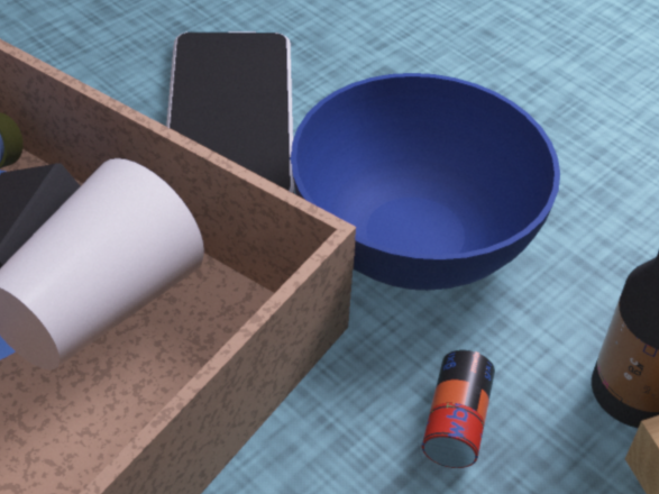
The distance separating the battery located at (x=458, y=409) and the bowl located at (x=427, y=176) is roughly 6.7 inches.
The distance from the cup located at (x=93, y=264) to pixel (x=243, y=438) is 4.2 inches.
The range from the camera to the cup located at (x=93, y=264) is 18.4 inches.
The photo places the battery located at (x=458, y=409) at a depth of 19.5 inches.
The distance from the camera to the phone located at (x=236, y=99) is 26.0 inches.
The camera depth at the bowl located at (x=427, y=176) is 24.4 inches.
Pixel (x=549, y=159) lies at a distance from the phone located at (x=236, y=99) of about 7.9 inches.
